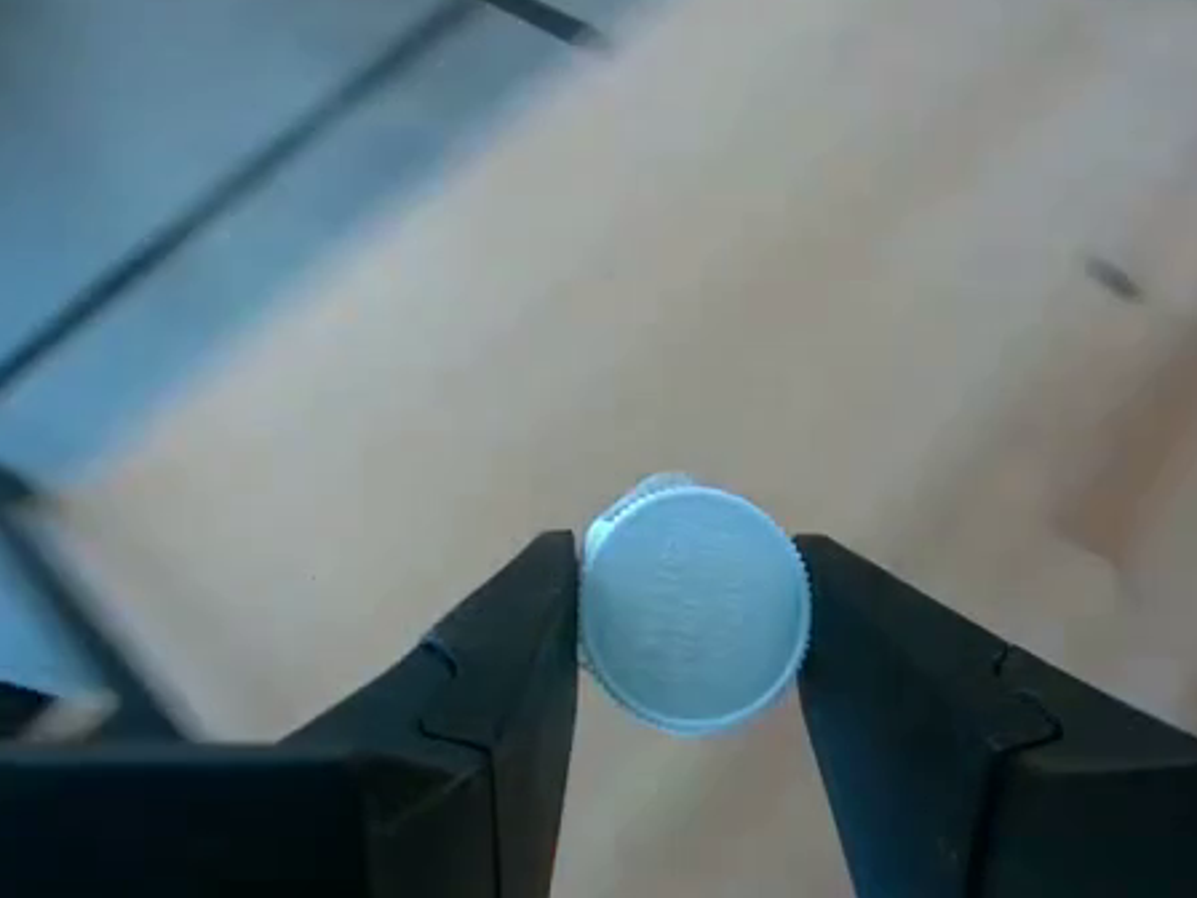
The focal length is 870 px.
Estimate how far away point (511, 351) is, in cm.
32.4
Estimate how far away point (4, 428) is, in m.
1.45
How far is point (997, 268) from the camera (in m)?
0.43
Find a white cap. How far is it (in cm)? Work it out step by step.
Position in the image: (696, 589)
Edges: (694, 485), (694, 733)
Apparent size = 733 - 485 = 248 px
True size ≈ 2.6 cm
Distance from the camera = focal length * true size / apparent size = 870 * 2.6 / 248 = 9.1 cm
